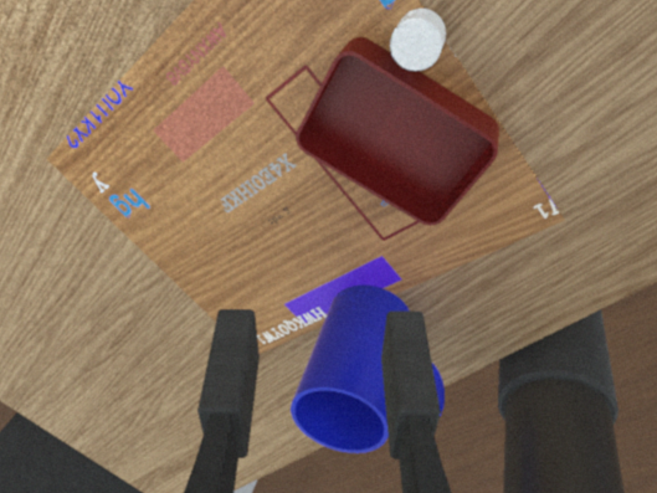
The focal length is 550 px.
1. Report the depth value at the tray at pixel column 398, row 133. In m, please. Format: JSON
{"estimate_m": 0.352}
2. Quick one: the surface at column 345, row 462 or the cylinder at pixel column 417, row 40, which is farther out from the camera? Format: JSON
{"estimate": "surface at column 345, row 462"}
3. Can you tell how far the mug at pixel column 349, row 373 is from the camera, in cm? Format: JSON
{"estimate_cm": 36.6}
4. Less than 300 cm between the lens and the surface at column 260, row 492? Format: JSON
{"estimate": true}
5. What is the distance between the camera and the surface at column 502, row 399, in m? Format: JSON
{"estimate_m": 0.444}
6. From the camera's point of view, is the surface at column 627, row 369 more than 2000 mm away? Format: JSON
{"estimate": false}
